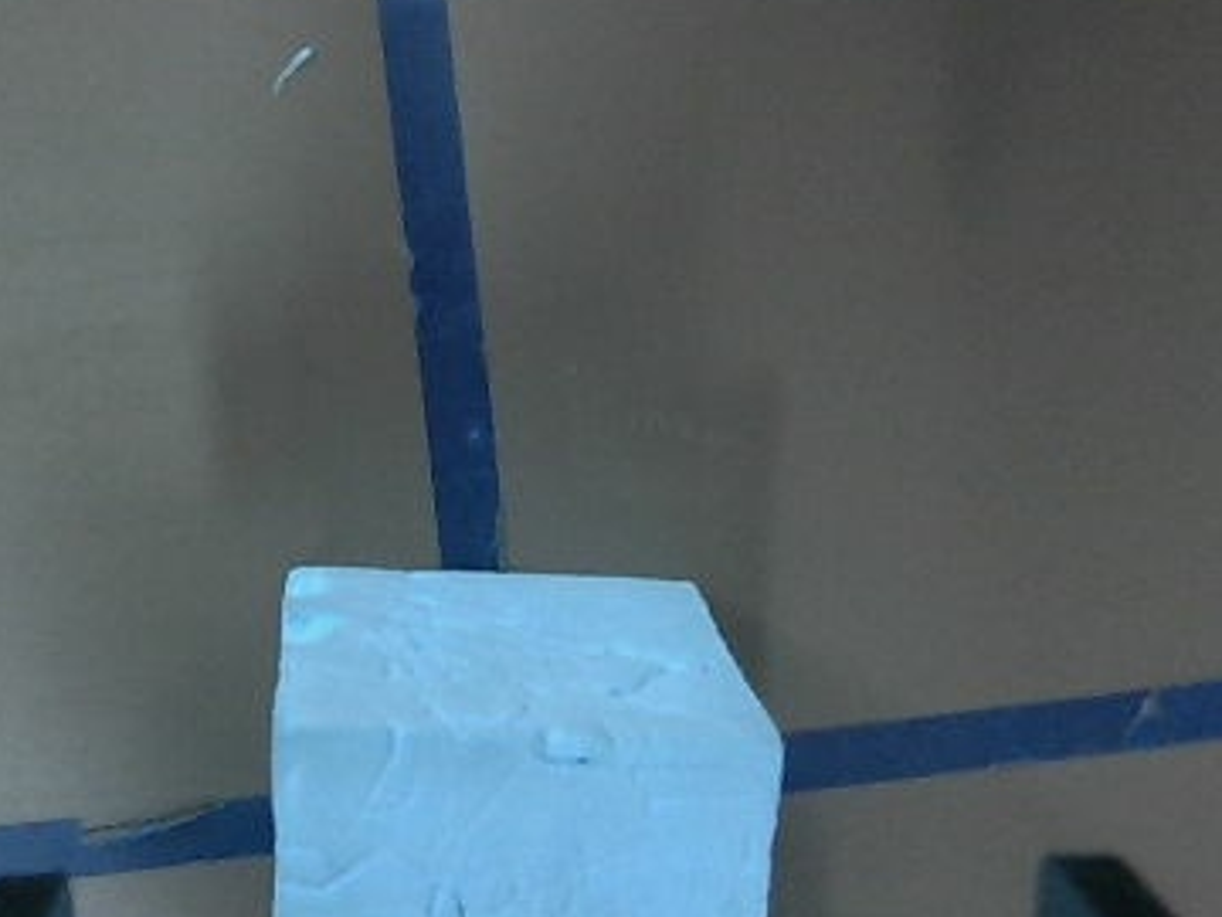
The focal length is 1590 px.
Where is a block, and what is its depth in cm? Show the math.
Pixel: (524, 769)
Opposite edges: (277, 855), (769, 865)
Apparent size = √((769 - 277)² + (865 - 855)²) = 492 px
Physical size ≈ 6.3 cm
Distance = focal length × physical size / apparent size = 1590 × 6.3 / 492 = 20.4 cm
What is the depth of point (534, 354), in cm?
25.4
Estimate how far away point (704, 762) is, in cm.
20.1
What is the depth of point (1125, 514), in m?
0.26
